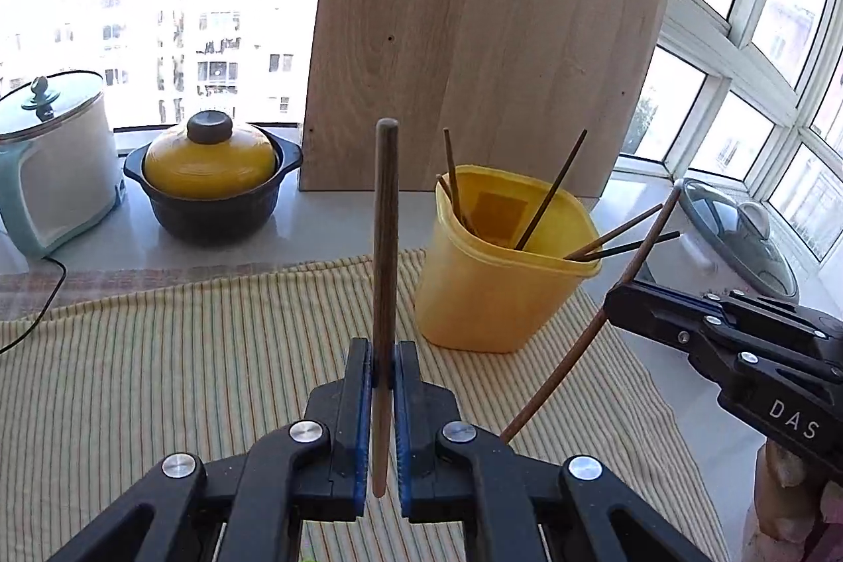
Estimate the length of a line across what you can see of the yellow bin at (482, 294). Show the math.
Real size: about 16.3 cm
Edge pixels: (493, 351), (528, 177)
Size in the image = sqrt((528 - 493)^2 + (351 - 177)^2) = 177 px
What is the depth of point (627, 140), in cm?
76.6
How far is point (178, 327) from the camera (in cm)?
32.6
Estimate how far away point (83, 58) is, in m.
0.40
